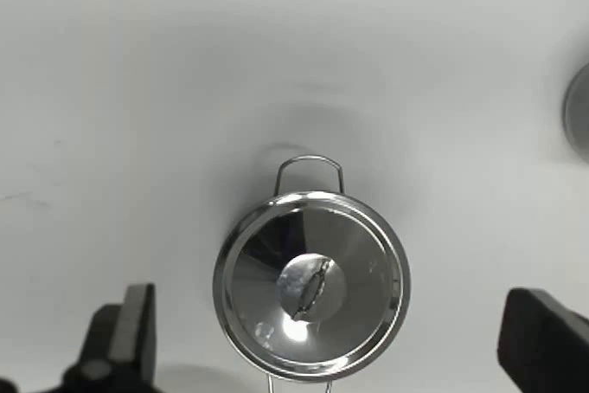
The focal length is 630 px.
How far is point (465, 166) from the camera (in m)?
0.389
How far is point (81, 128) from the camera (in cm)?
38.3
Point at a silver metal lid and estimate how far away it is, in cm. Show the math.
Position in the image: (311, 272)
Endpoints: (253, 362), (370, 208)
Span in pixels = √((370 − 253)² + (362 − 208)²) = 193 px
Actual span ≈ 10.0 cm
Depth = focal length × actual span / span in pixels = 630 × 10.0 / 193 = 32.6 cm
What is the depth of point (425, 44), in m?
0.378
